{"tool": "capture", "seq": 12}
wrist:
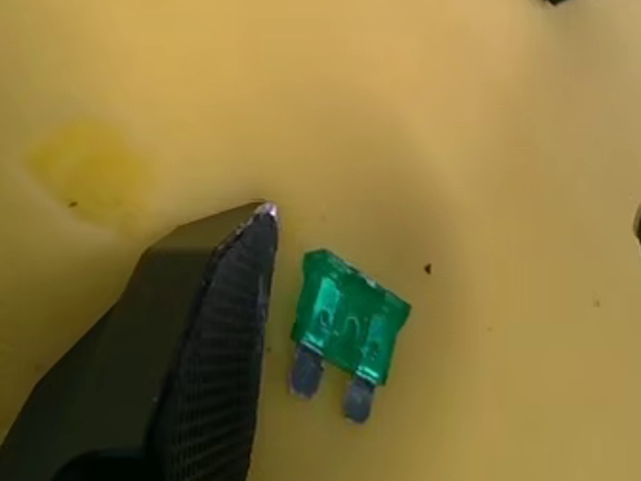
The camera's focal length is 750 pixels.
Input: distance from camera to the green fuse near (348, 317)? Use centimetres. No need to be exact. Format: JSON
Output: {"answer_cm": 11}
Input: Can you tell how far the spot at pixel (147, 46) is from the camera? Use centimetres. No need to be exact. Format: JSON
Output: {"answer_cm": 10}
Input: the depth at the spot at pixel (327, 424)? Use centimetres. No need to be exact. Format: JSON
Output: {"answer_cm": 10}
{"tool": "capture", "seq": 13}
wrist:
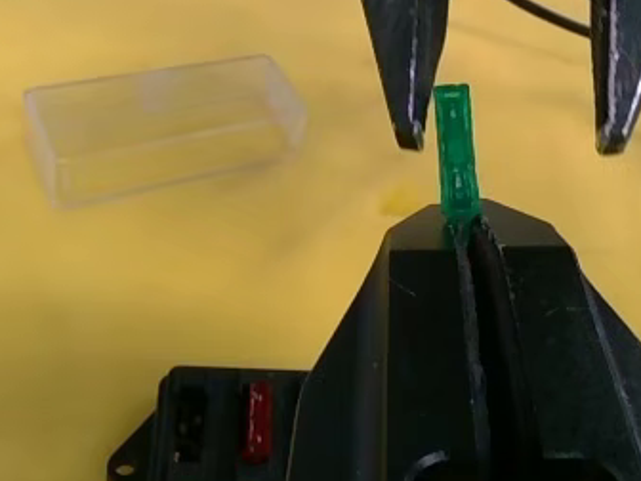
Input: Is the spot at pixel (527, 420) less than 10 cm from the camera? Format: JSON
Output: {"answer": true}
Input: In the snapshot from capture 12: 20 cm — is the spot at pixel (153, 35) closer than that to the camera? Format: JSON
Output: {"answer": true}
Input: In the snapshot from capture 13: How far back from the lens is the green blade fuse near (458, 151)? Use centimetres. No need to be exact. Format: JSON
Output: {"answer_cm": 9}
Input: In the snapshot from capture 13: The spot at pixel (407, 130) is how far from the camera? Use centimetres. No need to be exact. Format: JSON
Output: {"answer_cm": 10}
